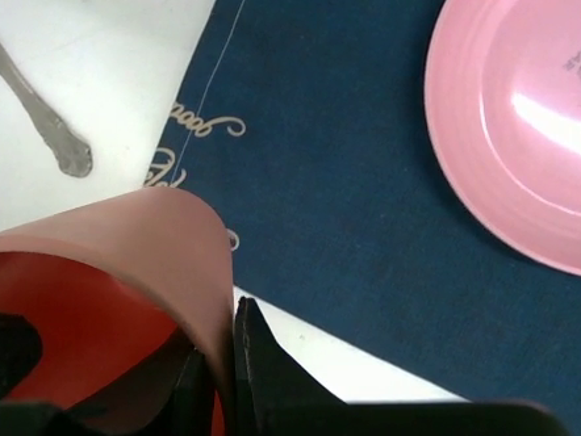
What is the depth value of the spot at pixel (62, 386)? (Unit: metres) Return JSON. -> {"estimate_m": 0.154}
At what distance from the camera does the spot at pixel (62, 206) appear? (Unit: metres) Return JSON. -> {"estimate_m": 0.353}
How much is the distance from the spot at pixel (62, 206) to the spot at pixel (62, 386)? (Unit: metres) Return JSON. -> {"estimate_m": 0.226}
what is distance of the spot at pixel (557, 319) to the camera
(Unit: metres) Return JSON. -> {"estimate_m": 0.296}
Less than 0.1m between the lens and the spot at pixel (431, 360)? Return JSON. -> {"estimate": false}
